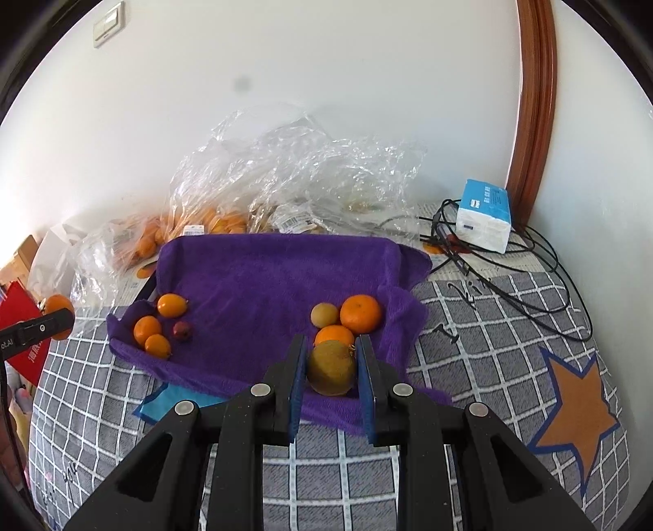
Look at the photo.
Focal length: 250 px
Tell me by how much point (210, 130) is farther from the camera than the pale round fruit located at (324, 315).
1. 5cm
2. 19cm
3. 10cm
3
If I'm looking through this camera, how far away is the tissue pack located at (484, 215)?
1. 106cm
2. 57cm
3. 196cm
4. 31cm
4
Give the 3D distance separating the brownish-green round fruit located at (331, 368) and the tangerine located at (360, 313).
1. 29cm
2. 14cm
2
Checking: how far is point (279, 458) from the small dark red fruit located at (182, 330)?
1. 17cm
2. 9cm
1
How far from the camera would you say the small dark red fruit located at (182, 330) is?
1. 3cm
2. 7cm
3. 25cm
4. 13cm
3
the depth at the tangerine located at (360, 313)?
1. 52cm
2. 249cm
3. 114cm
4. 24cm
4
